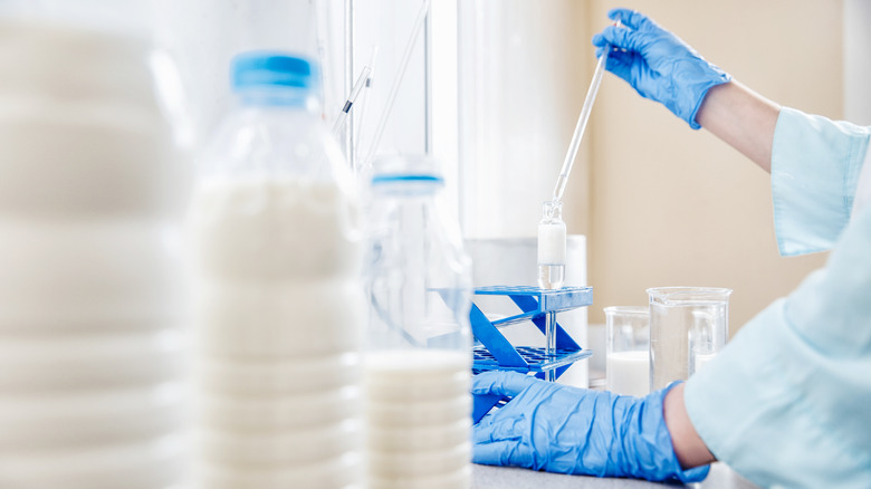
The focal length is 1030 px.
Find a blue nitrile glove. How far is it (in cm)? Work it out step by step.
Pixel: (575, 430)
Opposite edges: (472, 392), (707, 468)
Span in pixels = √((707 − 472)² + (468 − 392)²) = 247 px
True span ≈ 15.9 cm
Depth = focal length × true span ÷ span in pixels = 1030 × 15.9 ÷ 247 = 66.3 cm
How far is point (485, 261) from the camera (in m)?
1.132
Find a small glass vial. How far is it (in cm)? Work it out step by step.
Pixel: (552, 247)
Opposite edges: (551, 288), (552, 201)
Span in pixels = √((552 − 551)² + (288 − 201)²) = 87 px
True span ≈ 7.6 cm
Depth = focal length × true span ÷ span in pixels = 1030 × 7.6 ÷ 87 = 90.0 cm
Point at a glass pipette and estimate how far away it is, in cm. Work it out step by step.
Pixel: (582, 123)
Opposite edges: (555, 201), (618, 20)
Span in pixels = √((618 − 555)² + (201 − 20)²) = 192 px
True span ≈ 16.5 cm
Depth = focal length × true span ÷ span in pixels = 1030 × 16.5 ÷ 192 = 88.5 cm
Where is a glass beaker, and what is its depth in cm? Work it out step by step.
Pixel: (685, 331)
Opposite edges: (651, 391), (708, 287)
Span in pixels = √((708 − 651)² + (391 − 287)²) = 119 px
True span ≈ 9.4 cm
Depth = focal length × true span ÷ span in pixels = 1030 × 9.4 ÷ 119 = 81.4 cm
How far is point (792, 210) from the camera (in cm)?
83.8
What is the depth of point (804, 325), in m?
0.570
